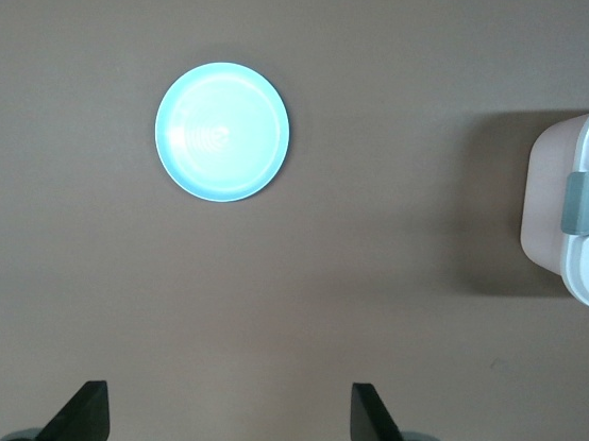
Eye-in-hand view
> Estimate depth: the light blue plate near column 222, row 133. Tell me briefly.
That's 576 millimeters.
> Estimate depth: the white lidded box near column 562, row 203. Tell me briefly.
That's 460 millimeters.
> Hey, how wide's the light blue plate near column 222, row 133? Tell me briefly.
Maybe 187 millimeters.
